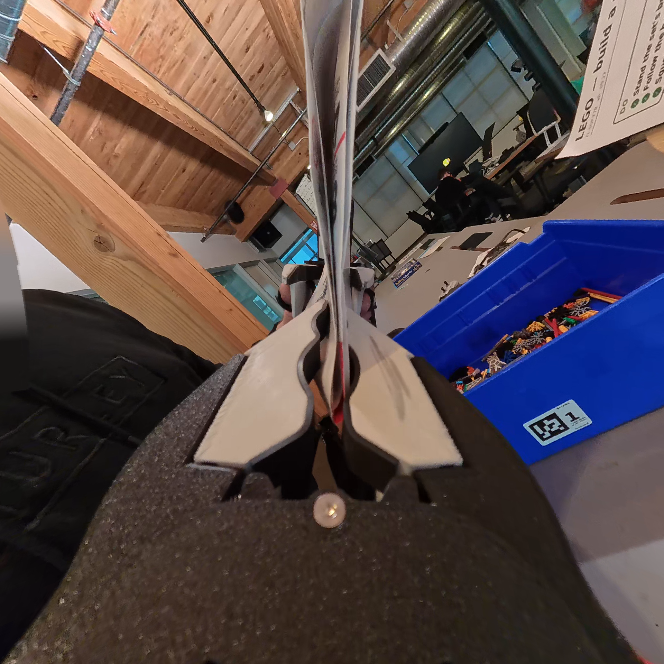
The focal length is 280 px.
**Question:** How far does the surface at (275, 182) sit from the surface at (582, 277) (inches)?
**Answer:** About 212.9 inches.

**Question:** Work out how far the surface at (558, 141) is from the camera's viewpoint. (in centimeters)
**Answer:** Roughly 237.5 centimeters.

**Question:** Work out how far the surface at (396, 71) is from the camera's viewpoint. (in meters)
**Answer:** About 3.892 meters.

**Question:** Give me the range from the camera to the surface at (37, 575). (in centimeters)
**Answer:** 15.2 centimeters, roughly.

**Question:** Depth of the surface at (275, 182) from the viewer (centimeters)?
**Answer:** Close to 491.2 centimeters.

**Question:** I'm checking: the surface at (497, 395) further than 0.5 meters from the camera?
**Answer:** no

